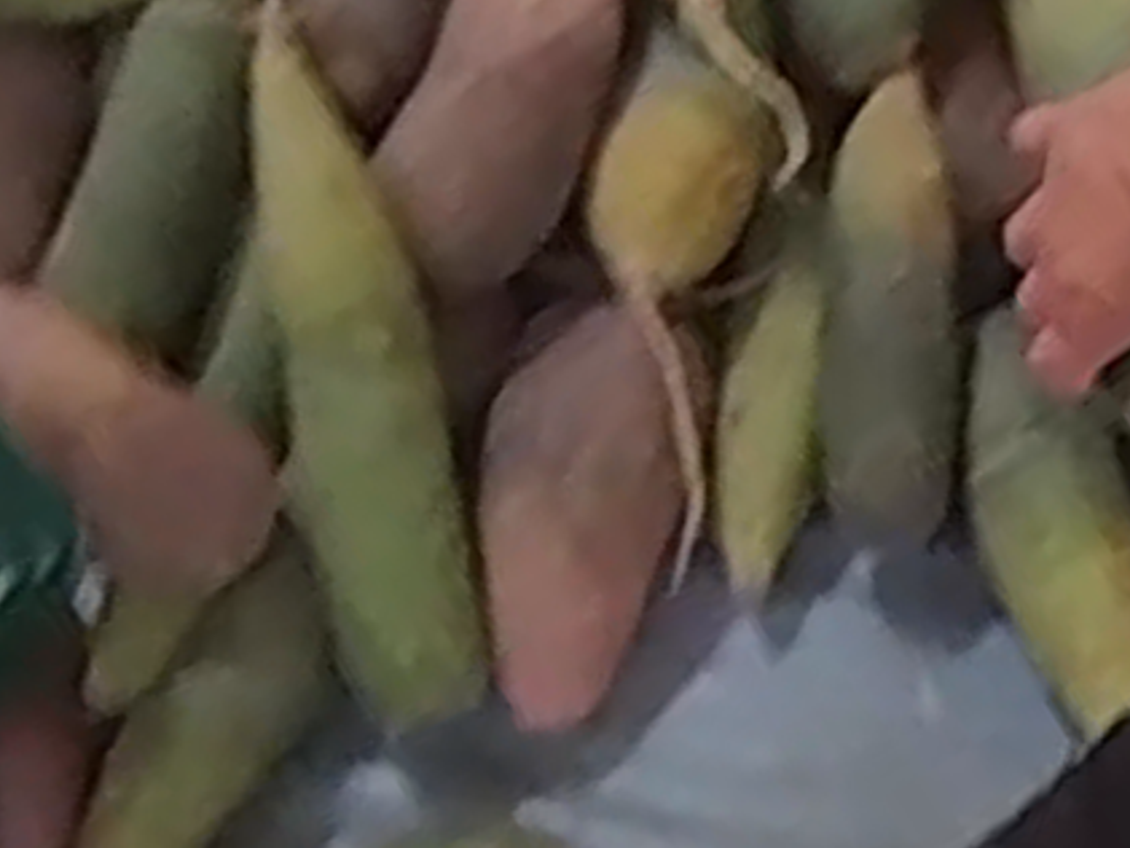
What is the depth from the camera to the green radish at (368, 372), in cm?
73.8
